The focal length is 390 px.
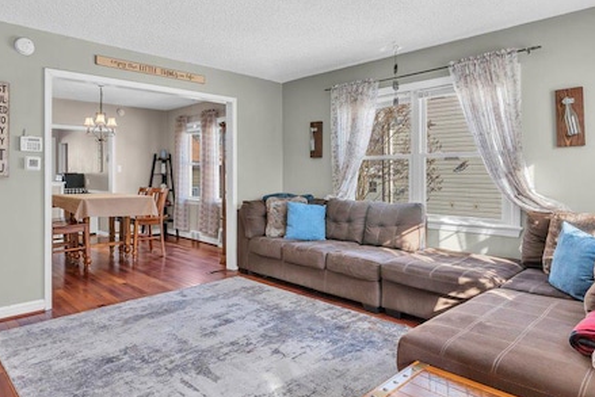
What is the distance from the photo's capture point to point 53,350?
2.65 metres

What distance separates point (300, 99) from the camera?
17.3 ft

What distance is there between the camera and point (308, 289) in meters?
4.18

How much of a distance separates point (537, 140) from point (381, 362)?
2298 millimetres

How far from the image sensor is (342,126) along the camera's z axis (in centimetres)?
471

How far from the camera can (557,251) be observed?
2705mm

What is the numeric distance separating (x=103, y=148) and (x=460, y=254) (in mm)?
6493

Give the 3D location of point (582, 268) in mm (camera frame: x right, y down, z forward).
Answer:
(1686, 410, 2464)

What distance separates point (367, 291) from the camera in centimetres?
351

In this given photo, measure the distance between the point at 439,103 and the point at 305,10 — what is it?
5.90 feet

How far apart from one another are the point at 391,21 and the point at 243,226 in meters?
2.74

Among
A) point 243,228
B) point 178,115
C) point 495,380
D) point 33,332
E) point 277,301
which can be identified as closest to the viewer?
point 495,380

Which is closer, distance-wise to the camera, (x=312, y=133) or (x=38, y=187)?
(x=38, y=187)

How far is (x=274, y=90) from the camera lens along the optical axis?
5.41 metres

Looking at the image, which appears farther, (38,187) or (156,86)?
(156,86)

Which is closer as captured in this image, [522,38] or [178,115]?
[522,38]

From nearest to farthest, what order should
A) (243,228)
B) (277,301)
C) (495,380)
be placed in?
(495,380), (277,301), (243,228)

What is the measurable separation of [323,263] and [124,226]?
340cm

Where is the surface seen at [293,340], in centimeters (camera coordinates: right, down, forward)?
(-4, 100, 286)

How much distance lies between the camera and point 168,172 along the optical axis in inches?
297

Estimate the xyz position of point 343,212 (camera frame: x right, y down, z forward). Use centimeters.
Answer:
(51, 14, 449)

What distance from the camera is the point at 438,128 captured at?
4.09 metres

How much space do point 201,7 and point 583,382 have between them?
3.13m
